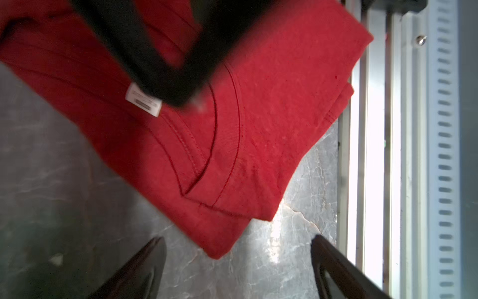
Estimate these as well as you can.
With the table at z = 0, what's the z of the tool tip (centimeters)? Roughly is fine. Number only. 5
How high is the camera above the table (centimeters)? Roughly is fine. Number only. 15
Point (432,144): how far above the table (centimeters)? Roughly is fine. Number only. 0
